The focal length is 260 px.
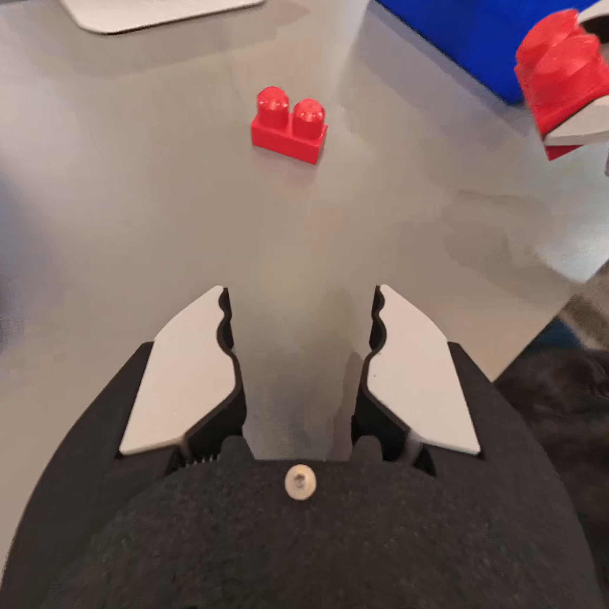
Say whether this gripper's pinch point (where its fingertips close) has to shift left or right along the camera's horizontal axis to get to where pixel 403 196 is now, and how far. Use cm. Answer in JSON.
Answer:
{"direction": "right", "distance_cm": 9.4}

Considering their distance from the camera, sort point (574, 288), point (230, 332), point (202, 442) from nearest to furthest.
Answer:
point (202, 442), point (230, 332), point (574, 288)

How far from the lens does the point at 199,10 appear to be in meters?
0.30

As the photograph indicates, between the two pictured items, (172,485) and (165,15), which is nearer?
(172,485)

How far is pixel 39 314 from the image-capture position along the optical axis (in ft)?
0.55

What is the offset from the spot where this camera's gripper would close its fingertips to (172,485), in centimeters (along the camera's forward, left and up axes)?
(-9.5, 2.4, -4.4)

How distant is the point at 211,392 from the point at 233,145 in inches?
9.59

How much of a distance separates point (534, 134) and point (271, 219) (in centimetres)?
32.7

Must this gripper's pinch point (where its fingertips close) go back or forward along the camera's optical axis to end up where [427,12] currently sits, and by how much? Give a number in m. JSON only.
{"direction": "forward", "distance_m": 0.180}

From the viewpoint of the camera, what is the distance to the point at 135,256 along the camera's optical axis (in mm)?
189

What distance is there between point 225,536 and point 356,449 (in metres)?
0.03

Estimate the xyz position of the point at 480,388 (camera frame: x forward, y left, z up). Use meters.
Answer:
(0.072, -0.050, -0.024)

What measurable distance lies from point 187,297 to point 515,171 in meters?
0.34

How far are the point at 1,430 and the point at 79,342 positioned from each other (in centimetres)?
5.7

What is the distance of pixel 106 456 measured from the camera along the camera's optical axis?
5.7 centimetres

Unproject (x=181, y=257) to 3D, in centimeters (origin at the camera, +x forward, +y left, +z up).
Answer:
(19.3, 9.3, 3.5)

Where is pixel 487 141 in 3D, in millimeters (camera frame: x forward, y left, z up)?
(279, -200, 178)

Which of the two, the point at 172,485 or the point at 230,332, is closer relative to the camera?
the point at 172,485

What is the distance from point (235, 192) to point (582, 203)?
0.34 m

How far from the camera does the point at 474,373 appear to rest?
0.08 metres

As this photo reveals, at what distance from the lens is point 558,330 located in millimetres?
317

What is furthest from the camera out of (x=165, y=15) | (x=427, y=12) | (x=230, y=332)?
(x=427, y=12)

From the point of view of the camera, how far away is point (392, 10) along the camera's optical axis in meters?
0.35

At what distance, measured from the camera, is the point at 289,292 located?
7.58 inches

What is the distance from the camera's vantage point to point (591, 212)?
25.7cm

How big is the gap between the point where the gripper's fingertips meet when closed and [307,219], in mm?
98
